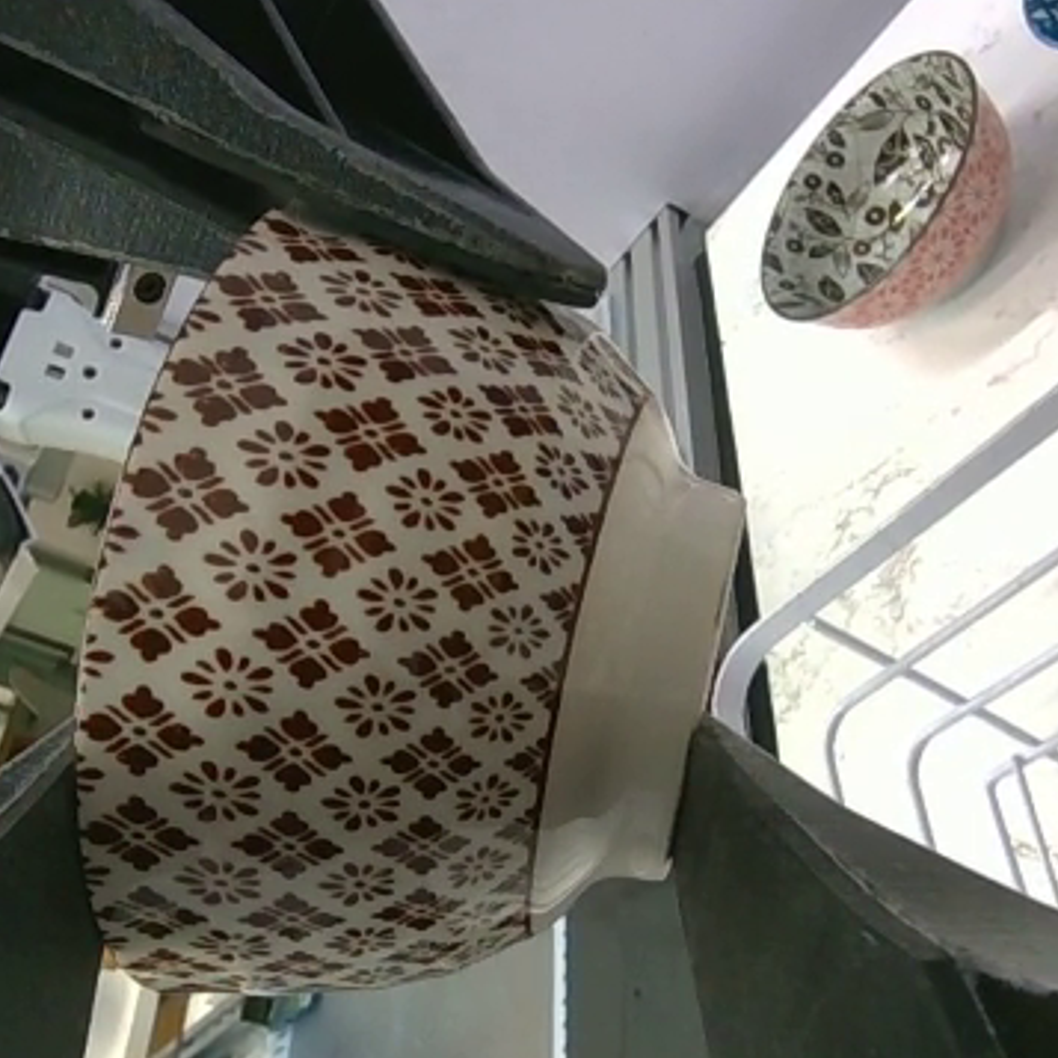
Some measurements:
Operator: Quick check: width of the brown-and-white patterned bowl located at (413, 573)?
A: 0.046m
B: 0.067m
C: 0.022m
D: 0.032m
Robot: B
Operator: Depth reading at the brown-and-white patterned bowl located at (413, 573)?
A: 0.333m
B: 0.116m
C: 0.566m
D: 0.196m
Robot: B
